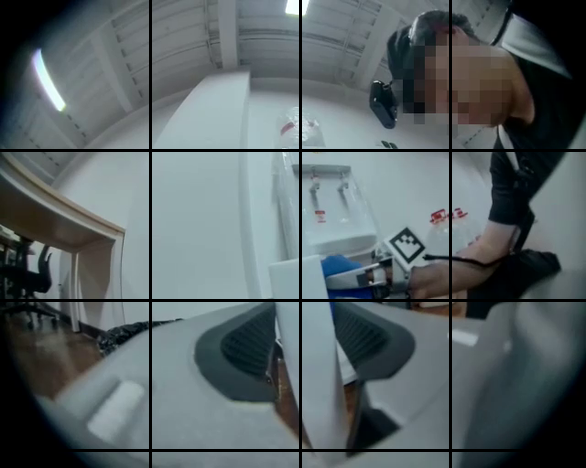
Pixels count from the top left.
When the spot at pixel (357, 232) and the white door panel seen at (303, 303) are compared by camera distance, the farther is the spot at pixel (357, 232).
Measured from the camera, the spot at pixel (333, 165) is 20 in away.
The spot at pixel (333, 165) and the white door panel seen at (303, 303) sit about 22 in from each other.
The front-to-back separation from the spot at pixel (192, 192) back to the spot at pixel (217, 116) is 8 in.
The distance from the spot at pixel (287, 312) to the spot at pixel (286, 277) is 1 in.
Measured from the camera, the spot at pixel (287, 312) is 4 in away.
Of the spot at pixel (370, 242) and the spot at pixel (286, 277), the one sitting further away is the spot at pixel (370, 242).
